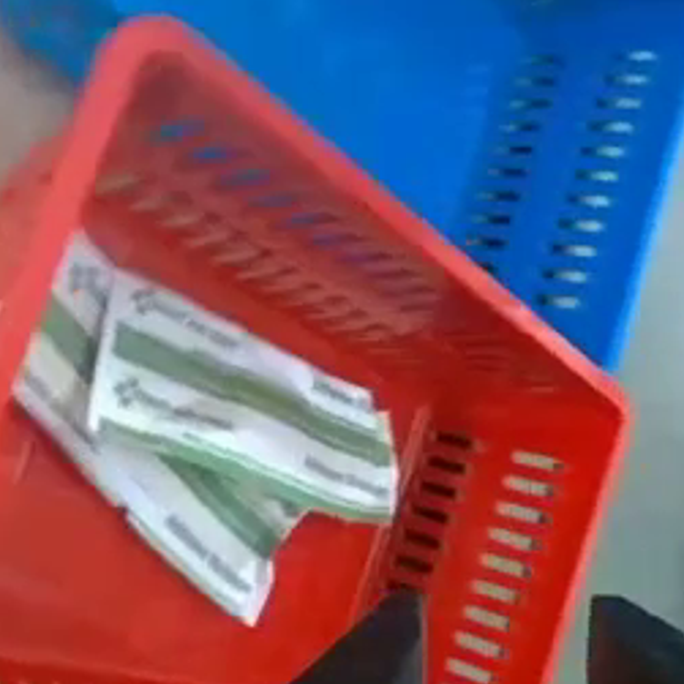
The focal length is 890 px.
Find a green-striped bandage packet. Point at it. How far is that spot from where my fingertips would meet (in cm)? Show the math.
Where the fingertips would meet: pixel (510, 626), depth ~ 10.9 cm
Green-striped bandage packet: pixel (208, 396), depth ~ 18.8 cm
Ahead = object depth - fingertip depth = 18.8 - 10.9 = 7.9 cm
Right of the fingertips ~ -5.6 cm
Down from the fingertips ~ -3.5 cm
Total distance = sqrt(ahead**2 + right**2 + down**2) = sqrt(7.9**2 + (-5.6)**2 + (-3.5)**2) = 10.3 cm
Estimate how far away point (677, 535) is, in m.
2.349
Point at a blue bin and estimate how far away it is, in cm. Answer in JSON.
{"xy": [497, 91], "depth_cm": 24.5}
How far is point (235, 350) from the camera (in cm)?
19.2
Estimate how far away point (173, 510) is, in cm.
18.8
